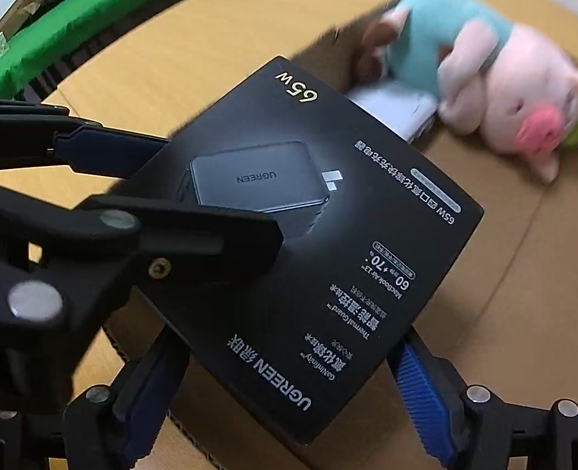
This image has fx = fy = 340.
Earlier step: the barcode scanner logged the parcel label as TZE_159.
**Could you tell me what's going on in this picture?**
A black robotic gripper is at a dark retail package above an open carton on a wooden surface, with a plush pig in the carton.

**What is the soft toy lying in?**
The soft toy is lying in an open cardboard box.

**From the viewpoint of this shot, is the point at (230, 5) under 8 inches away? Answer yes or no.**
No

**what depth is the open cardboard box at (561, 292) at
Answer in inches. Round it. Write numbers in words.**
Six inches

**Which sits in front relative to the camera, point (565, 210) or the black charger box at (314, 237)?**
The black charger box at (314, 237)

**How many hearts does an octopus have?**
An octopus has three hearts.

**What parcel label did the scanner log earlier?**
TZE_159

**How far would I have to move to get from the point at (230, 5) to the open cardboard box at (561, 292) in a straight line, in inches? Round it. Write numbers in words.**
Twenty inches

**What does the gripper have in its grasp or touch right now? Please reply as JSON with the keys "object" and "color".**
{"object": "UGREEN 65W charger box", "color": "black"}

